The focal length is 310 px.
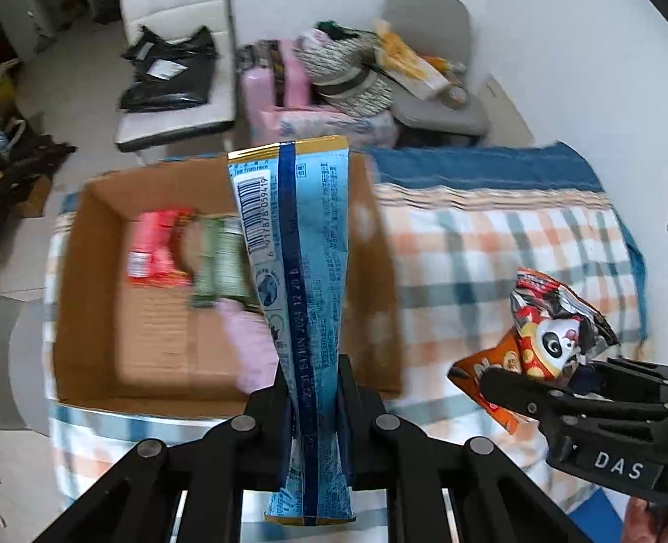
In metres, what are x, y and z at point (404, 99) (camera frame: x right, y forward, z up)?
(0.258, 0.957, 0.611)

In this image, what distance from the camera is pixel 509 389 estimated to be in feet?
0.42

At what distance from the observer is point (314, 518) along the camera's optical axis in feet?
0.27

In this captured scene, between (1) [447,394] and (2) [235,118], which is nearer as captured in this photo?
(1) [447,394]

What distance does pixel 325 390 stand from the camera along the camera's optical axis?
8.4cm

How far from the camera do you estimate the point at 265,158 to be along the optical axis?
0.08m

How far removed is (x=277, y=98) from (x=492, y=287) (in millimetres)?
924

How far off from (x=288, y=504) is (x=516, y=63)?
126.5cm

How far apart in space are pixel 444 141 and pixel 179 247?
1.21 m

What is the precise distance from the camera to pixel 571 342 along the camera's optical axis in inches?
4.92

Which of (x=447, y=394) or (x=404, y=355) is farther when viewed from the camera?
(x=447, y=394)

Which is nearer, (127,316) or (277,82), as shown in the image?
(127,316)

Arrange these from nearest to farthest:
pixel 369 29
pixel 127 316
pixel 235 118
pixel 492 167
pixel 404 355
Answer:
pixel 404 355 → pixel 127 316 → pixel 492 167 → pixel 235 118 → pixel 369 29

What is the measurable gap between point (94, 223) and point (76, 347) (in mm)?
148

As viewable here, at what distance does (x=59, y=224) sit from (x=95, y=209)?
175mm

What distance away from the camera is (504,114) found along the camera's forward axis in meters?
0.91

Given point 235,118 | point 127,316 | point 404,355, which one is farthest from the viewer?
point 235,118

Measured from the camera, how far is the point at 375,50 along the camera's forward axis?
35.87 inches

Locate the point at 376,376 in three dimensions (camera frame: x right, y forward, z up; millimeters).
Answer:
(46, 315, -112)

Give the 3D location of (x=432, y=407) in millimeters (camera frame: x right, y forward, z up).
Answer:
(122, 336, -163)

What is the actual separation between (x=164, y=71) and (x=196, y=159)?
2.890 feet

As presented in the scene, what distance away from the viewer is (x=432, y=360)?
0.36m

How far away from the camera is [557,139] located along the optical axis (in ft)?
2.33
